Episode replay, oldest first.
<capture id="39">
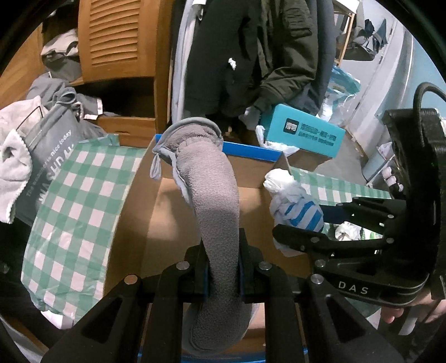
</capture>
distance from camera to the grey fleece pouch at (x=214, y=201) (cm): 10
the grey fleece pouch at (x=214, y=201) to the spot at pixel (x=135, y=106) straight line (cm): 88
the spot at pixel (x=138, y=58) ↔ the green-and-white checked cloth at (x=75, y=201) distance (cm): 54
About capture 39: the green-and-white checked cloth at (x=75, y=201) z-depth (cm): 27
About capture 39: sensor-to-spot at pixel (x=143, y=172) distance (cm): 24
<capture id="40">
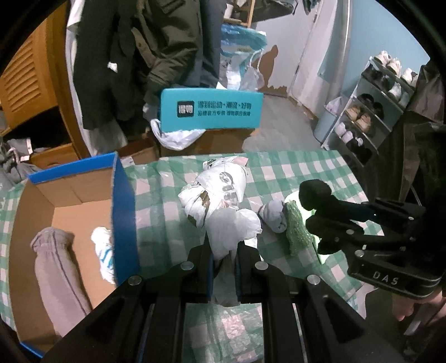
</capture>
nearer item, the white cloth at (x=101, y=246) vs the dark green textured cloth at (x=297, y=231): white cloth
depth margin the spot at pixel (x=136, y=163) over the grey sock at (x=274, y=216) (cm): 35
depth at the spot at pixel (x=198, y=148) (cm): 61
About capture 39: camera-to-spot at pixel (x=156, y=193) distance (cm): 32
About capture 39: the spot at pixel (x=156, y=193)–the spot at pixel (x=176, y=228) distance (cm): 8
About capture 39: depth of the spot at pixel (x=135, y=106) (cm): 73
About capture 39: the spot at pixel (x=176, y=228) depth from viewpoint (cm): 29
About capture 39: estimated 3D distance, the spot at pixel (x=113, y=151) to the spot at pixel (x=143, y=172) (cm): 20
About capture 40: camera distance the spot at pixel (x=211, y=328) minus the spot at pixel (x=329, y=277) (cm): -8
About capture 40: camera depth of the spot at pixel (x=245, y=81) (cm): 52
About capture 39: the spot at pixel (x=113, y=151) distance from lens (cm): 35
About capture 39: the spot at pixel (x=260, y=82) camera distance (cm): 53
